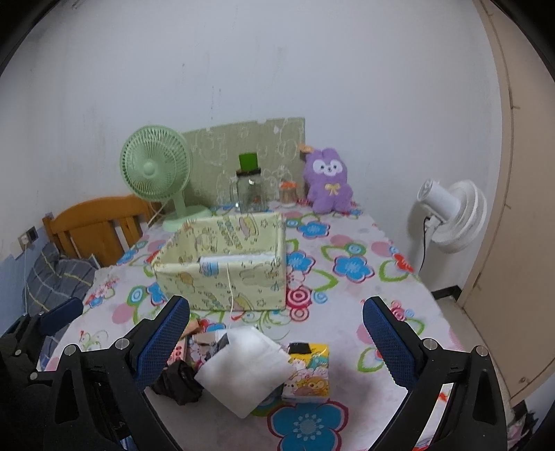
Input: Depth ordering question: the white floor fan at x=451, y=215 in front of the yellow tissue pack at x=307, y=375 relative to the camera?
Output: No.
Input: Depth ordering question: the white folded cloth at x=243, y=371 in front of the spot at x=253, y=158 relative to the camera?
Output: Yes.
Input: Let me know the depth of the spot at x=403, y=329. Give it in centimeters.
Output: 7.4 centimeters.
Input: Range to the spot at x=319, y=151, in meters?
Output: 0.638 meters.
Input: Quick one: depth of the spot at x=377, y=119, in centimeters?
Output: 59.4 centimeters.
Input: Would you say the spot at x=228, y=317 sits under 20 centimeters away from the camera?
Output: No.
